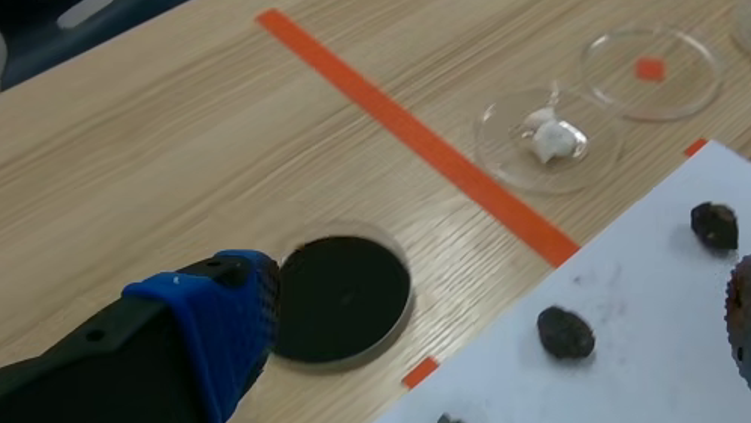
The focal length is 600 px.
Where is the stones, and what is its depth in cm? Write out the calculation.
Pixel: (566, 333)
Endpoints: (537, 333), (593, 333)
Span in the image = 593 − 537 = 56 px
True span ≈ 2.6 cm
Distance = focal length × true span / span in the image = 600 × 2.6 / 56 = 27.9 cm
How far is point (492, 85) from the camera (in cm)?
40.4
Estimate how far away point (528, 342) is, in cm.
29.6
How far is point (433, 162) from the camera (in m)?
0.37
